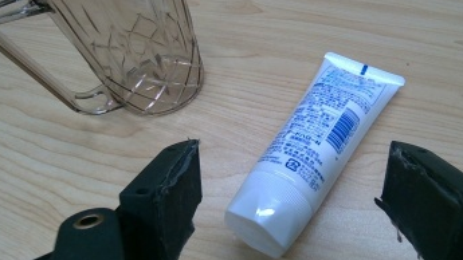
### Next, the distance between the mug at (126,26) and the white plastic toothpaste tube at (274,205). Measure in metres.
Around 0.122 metres.

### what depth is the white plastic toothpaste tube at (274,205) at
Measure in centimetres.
It's 13.1 centimetres away.

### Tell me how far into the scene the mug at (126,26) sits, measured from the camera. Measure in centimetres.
Approximately 15.4 centimetres.

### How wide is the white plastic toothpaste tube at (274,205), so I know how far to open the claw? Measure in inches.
About 1.5 inches, judging by the image.

